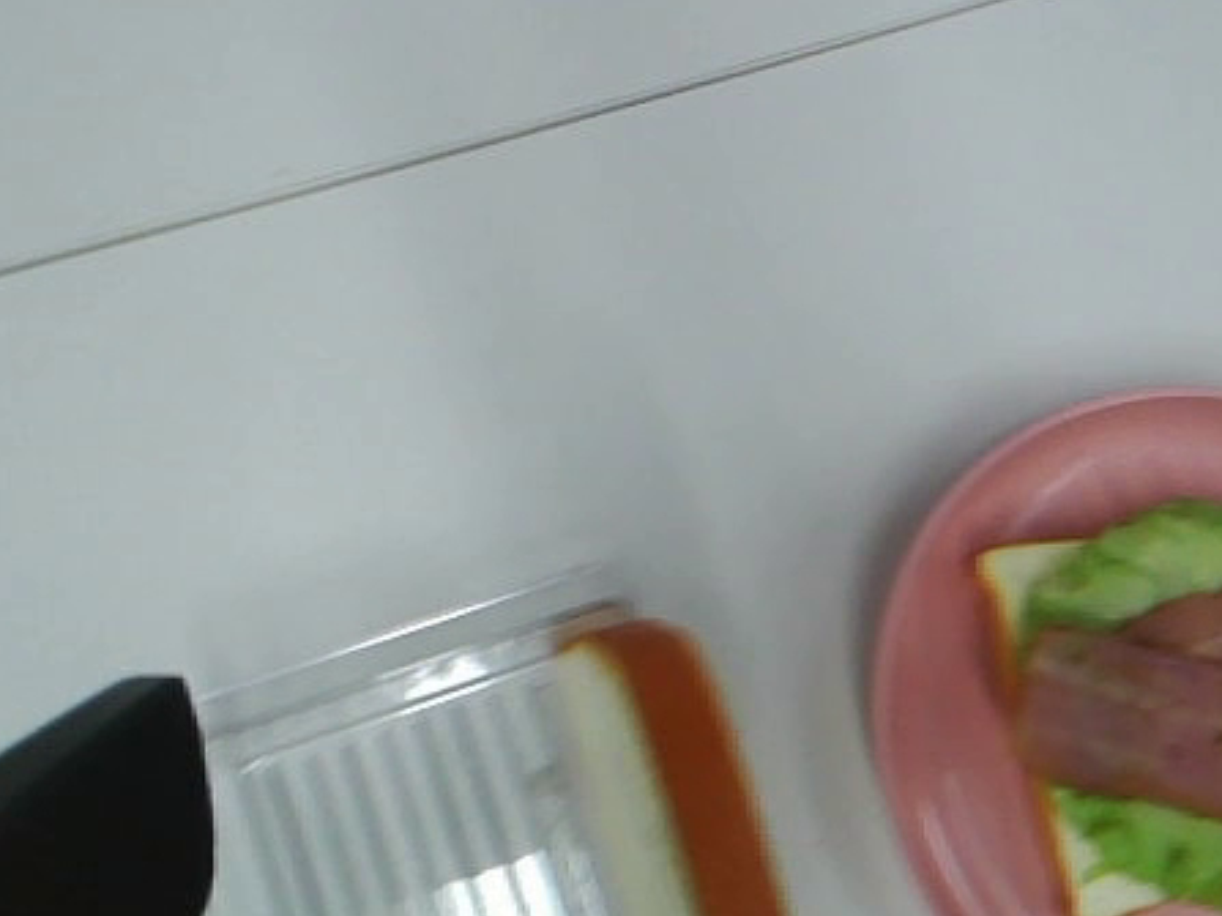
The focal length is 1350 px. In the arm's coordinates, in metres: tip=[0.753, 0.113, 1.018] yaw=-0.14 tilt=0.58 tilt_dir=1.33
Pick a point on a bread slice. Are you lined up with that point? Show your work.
Bread slice: pixel (676, 838)
Going straight down, the gripper lands at: (677, 730)
Gap right in the image ≈ 0.001 m
Gap up in the image ≈ -0.021 m
Image right, in the arm's axes = (cos(yaw), sin(yaw)) = (cos(-0.14), sin(-0.14)) = (0.990, -0.140)
Image up, in the arm's axes = (-sin(yaw), cos(yaw)) = (0.140, 0.990)
Move = gap right × image right + gap up × image up = 0.001 × (0.990, -0.140) + (-0.021) × (0.140, 0.990) = (-0.002, -0.021) m
Target = tip + move = (0.753, 0.113) + (-0.002, -0.021) = (0.751, 0.092) m
Length of the move = √((-0.002)² + (-0.021)²) = 0.021 m
Lined up (within 0.02 m)? 0.021 ≥ 0.02, so no
